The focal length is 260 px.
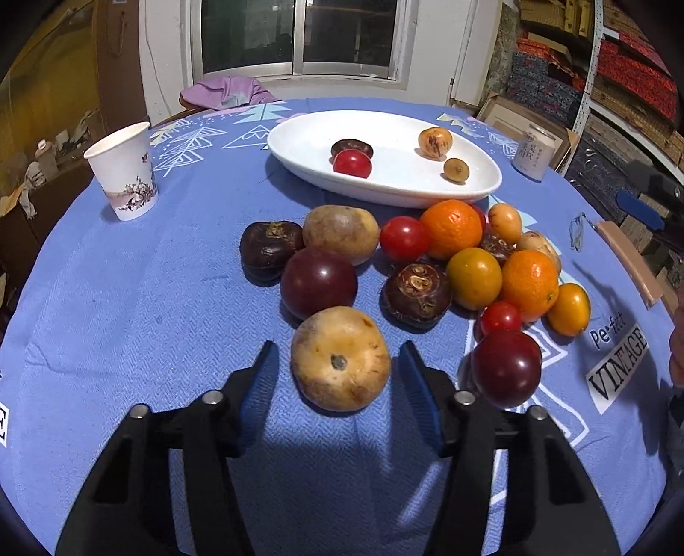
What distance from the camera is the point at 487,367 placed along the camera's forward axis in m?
0.10

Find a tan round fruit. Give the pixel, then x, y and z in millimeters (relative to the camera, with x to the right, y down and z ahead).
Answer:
[341,359], at (1, 31, 100)

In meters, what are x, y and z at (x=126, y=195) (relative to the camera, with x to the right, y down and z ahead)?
(-0.199, -0.081, 0.178)

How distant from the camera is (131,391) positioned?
10.1cm

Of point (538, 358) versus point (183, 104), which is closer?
point (538, 358)

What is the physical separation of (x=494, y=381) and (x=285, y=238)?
0.14 metres

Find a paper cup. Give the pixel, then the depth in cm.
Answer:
(124, 171), 16.2 cm

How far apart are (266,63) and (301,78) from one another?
9.20 inches

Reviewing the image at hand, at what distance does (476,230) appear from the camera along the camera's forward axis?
0.511 ft

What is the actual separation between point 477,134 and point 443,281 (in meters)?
0.49

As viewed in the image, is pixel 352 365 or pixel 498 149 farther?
pixel 498 149

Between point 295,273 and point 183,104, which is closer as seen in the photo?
point 295,273

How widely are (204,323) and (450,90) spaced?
1.70 m

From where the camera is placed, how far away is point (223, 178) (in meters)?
0.24

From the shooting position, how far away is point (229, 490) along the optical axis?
42mm

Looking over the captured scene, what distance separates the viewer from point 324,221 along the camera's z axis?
0.467ft

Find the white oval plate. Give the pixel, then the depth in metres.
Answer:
(299, 141), 0.275 metres

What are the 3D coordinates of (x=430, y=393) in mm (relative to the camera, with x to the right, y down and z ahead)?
(31, 37, 78)

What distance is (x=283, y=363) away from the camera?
12.6cm

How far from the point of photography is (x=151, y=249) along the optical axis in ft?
0.56
